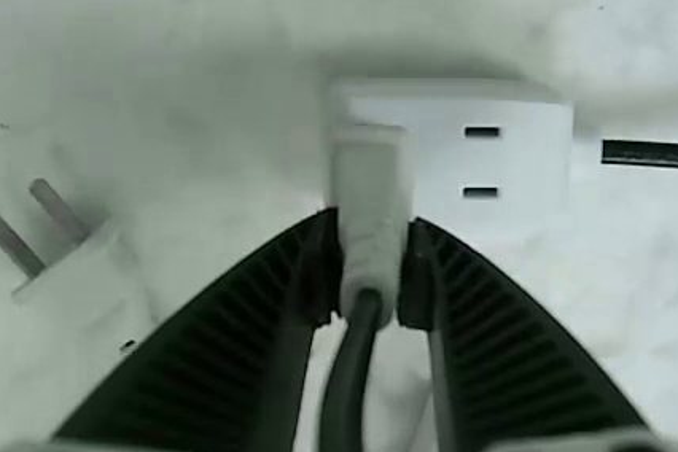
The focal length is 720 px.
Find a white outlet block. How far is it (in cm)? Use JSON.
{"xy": [522, 166], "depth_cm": 15.9}
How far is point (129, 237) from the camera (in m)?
0.163
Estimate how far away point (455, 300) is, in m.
0.113
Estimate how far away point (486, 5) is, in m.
0.163
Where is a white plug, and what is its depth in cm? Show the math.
Location: (365, 187)
Endpoints: (339, 225), (408, 225)
Size in the image = 408 - 339 = 69 px
Physical size ≈ 1.3 cm
Depth = focal length * physical size / size in the image = 720 * 1.3 / 69 = 13.6 cm
